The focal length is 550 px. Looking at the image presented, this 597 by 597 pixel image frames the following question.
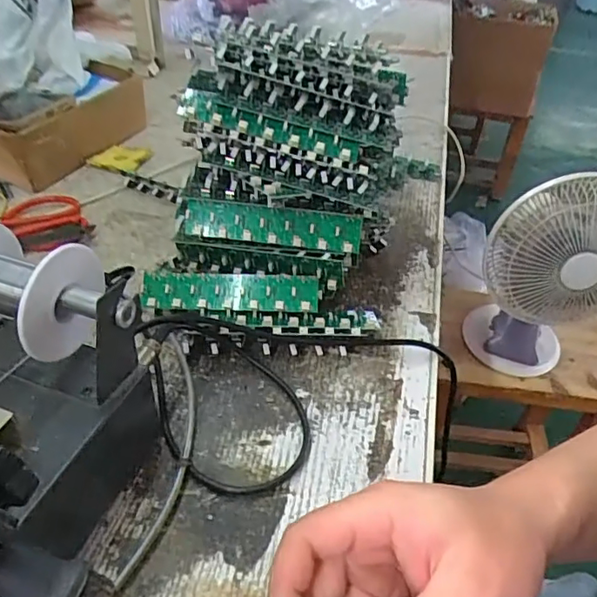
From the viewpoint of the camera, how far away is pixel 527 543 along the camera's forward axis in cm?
24.6

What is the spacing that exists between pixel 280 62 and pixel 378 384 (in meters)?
0.252

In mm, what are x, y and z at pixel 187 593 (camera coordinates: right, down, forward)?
(-60, 159, 296)

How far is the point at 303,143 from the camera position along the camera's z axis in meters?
0.406

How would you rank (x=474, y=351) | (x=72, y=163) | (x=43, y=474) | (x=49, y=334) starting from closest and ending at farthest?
(x=43, y=474), (x=49, y=334), (x=72, y=163), (x=474, y=351)

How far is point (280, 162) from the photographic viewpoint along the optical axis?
41.1 centimetres

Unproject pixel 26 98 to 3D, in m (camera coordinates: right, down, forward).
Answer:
(-0.323, -0.237, 0.655)

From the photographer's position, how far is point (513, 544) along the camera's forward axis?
0.793ft

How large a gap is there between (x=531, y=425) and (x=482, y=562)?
3.225 ft

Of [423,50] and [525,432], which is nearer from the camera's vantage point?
[423,50]

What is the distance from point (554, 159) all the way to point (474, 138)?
410 millimetres

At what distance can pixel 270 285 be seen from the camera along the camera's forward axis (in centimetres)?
42.5

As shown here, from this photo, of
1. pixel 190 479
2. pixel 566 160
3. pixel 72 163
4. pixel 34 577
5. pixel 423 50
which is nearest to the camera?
pixel 34 577

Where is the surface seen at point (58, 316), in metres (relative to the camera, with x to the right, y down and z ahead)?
(-0.131, 0.010, 0.302)

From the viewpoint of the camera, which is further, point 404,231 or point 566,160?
point 566,160

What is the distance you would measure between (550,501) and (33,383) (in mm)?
281

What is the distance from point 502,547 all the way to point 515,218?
0.529 meters

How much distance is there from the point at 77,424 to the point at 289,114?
26.6 centimetres

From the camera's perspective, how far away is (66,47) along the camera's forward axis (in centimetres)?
66.7

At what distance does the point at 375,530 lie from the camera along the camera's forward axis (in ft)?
0.792

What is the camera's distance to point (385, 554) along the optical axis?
0.809ft

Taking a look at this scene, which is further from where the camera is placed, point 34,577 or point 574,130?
point 574,130

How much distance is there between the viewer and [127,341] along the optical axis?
0.314m
